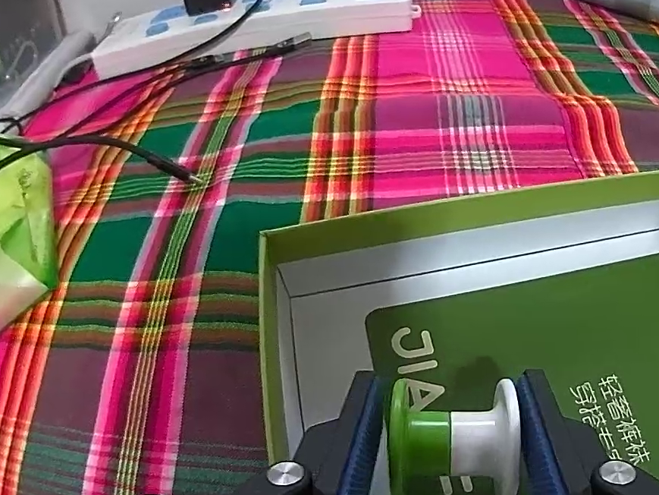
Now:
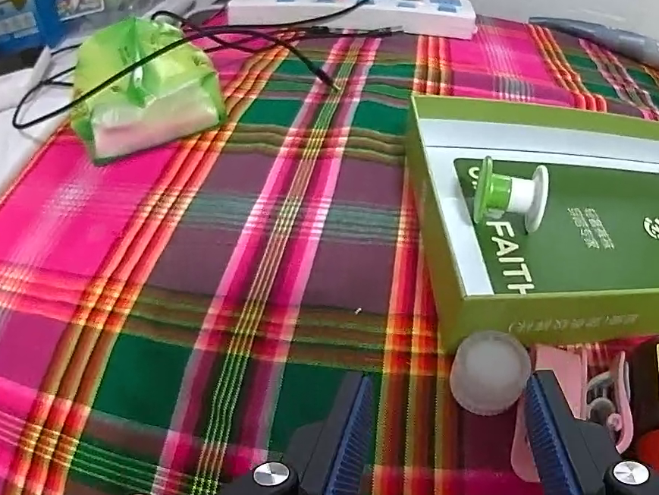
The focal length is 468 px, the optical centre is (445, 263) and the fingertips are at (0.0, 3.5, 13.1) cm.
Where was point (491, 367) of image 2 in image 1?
out of view
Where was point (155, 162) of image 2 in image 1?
out of view
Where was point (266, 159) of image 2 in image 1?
[98, 356]
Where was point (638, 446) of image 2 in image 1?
out of view
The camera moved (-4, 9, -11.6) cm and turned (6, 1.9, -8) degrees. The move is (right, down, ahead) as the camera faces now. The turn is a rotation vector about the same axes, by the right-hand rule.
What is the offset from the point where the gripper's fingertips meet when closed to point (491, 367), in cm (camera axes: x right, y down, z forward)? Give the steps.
Same point in image 1: out of view, so can't triangulate
Depth ≈ 15.8 cm
Right of the camera = (x − centre x) × depth ÷ focal length = (491 − 445) × 15.8 ÷ 468 = 1.6 cm
Down from the camera = (y − centre y) × depth ÷ focal length = (367 − 263) × 15.8 ÷ 468 = 3.5 cm
From the fingertips = (right, down, depth) − fingertips = (1.6, 3.5, 15.8) − (0.0, 3.5, 13.1) = (1.6, 0.0, 2.7) cm
Would the fingertips close on that exact spot? no
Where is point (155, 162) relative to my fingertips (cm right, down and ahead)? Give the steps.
Same point in image 1: out of view, so can't triangulate
Depth ≈ 23.4 cm
Right of the camera ≈ -17.1 cm
Down from the camera ≈ -6.0 cm
From the fingertips = (right, down, depth) − fingertips = (-17.1, -6.0, 23.4) − (0.0, 3.5, 13.1) = (-17.1, -9.5, 10.3) cm
Would the fingertips close on that exact spot? no
